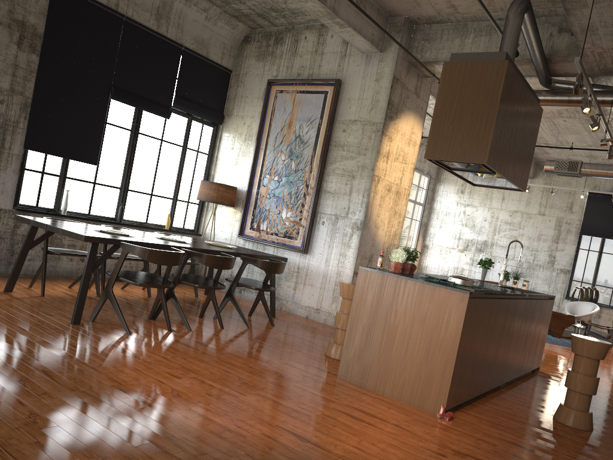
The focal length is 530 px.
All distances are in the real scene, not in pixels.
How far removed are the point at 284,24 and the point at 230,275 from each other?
4.94m

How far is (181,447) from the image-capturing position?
345cm

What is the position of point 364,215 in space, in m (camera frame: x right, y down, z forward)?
(0.96, -0.53, 8.86)

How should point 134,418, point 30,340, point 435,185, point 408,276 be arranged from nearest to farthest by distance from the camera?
point 134,418
point 30,340
point 408,276
point 435,185

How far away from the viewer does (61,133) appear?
8.28m

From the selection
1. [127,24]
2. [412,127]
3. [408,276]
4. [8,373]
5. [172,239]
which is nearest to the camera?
[8,373]

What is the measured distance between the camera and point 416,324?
17.7ft

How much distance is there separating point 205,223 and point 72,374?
681 centimetres

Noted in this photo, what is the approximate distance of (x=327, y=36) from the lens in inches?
378

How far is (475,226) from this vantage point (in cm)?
1900

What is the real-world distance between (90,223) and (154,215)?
139cm

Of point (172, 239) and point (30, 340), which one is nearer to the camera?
point (30, 340)

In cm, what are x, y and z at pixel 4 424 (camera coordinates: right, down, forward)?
(-187, 110, 329)

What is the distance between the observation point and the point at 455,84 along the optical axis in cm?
543

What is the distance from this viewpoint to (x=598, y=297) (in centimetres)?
1618

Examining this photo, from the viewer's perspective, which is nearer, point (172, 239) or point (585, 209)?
point (172, 239)

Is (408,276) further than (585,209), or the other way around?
(585,209)

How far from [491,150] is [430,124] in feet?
35.9

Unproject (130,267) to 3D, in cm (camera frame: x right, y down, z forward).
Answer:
(-323, 37, 975)

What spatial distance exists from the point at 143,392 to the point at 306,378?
187 cm

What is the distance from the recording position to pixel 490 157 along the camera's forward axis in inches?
206

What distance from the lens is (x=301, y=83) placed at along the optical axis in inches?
385

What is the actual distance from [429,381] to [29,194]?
6548mm
